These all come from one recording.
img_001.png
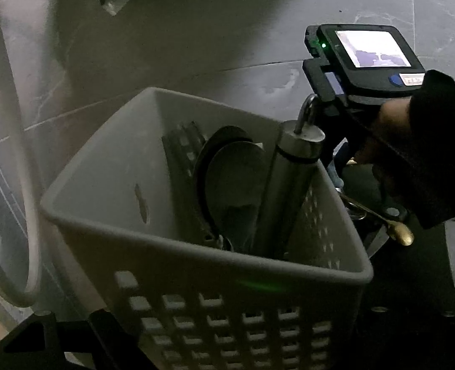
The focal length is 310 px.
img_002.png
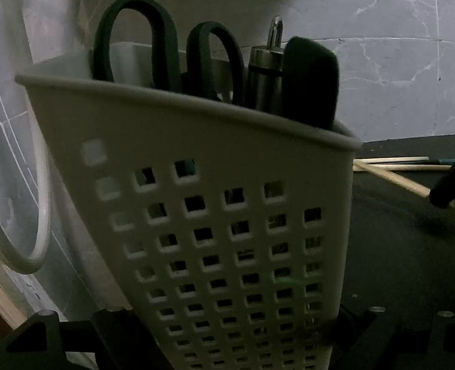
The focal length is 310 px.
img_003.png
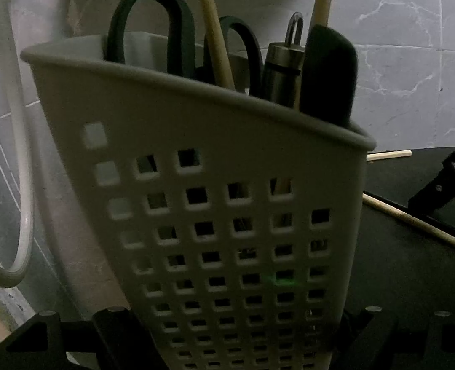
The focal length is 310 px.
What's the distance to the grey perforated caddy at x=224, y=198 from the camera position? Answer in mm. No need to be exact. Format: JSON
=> {"result_mm": 74}
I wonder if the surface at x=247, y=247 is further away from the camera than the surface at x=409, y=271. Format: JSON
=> {"result": false}
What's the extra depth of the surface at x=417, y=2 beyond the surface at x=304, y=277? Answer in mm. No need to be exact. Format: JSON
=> {"result_mm": 216}
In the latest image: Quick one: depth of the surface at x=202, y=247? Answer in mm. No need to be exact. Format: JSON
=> {"result_mm": 81}
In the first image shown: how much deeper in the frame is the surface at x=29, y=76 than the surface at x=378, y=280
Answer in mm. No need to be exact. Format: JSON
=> {"result_mm": 79}
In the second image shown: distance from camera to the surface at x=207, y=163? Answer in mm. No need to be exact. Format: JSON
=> {"result_mm": 72}
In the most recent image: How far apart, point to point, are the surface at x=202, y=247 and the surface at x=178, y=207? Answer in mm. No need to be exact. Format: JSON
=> {"result_mm": 13}
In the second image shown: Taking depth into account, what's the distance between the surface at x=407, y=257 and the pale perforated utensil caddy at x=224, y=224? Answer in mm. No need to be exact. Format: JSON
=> {"result_mm": 209}
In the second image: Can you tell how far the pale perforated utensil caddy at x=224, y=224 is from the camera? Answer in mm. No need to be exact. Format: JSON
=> {"result_mm": 80}
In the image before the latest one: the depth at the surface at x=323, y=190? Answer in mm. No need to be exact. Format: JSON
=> {"result_mm": 76}
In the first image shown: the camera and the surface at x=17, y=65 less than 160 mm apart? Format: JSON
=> {"result": false}
